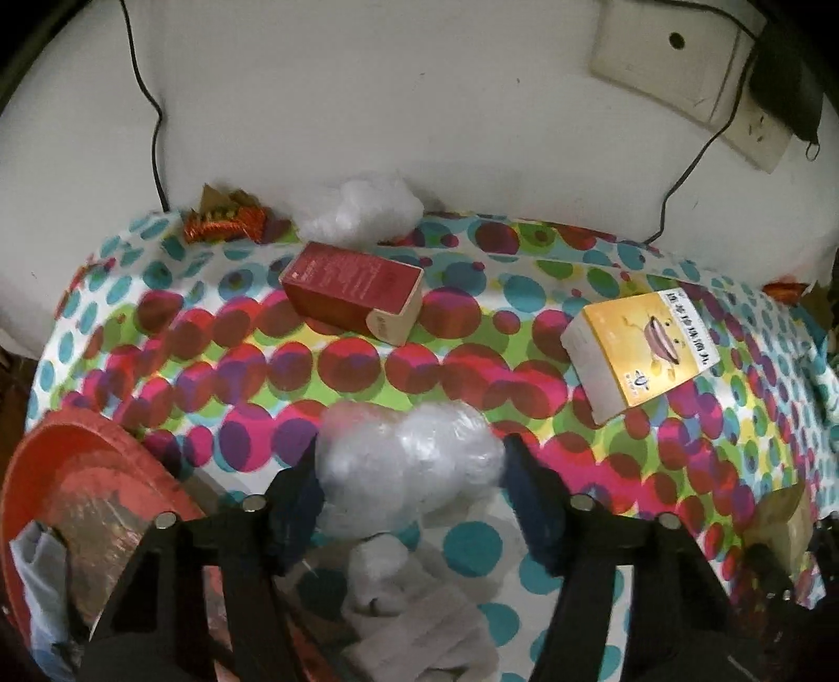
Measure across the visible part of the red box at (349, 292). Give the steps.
Real size: about 3.6 cm
Edge pixels: (339, 327), (362, 252)
Apparent size = sqrt((362 - 339)^2 + (327 - 252)^2) = 78 px
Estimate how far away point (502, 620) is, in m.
0.097
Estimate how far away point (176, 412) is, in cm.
13.4
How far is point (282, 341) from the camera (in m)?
0.154
